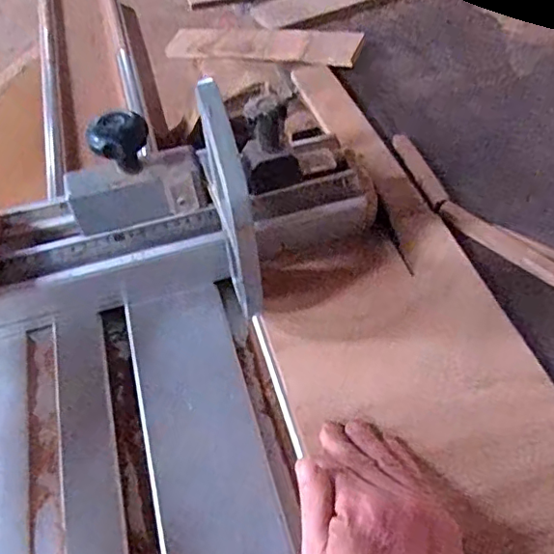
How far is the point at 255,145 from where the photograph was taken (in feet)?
1.583

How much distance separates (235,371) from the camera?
465mm

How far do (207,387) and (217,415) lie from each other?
0.088 feet

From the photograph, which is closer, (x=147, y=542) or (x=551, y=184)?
(x=147, y=542)

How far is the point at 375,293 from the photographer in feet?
1.562

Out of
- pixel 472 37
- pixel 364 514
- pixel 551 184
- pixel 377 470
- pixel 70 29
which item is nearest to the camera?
pixel 364 514

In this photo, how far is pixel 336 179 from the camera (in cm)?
49.7

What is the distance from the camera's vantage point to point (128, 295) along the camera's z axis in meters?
0.505

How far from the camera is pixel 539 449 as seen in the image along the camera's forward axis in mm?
388

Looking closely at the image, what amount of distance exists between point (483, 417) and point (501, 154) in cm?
32.1

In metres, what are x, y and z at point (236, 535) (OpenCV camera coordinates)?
(-0.028, 0.179, 0.378)

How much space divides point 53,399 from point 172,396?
0.319 feet

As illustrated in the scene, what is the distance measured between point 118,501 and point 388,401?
8.36 inches

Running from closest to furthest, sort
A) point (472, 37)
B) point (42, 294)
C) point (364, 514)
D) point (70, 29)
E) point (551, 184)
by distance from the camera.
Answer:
point (364, 514) < point (42, 294) < point (551, 184) < point (472, 37) < point (70, 29)

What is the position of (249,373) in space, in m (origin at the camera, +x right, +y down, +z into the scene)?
(-0.023, 0.082, 0.465)

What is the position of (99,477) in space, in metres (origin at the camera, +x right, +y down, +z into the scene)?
(-0.132, 0.150, 0.409)

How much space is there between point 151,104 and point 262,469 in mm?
658

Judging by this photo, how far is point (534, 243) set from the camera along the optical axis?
0.517 meters

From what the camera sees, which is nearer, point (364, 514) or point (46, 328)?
point (364, 514)

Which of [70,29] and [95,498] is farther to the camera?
[70,29]

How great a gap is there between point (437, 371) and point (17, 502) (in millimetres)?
329

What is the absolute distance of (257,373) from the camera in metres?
0.466

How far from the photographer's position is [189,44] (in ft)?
2.596
